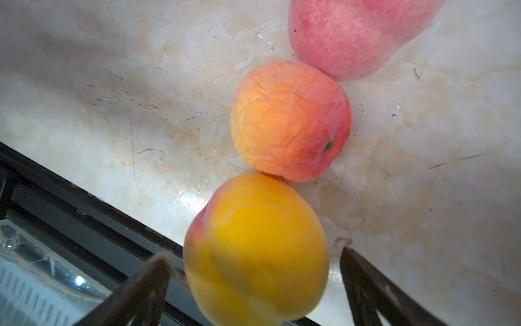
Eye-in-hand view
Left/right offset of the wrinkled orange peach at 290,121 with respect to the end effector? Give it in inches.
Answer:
0.7 in to the right.
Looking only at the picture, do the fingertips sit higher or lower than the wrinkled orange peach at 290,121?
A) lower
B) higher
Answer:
A
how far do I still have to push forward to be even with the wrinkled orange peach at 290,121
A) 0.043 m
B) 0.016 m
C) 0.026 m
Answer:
C
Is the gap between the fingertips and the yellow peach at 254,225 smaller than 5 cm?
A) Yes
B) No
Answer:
A
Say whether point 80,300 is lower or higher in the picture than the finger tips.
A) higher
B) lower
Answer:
B
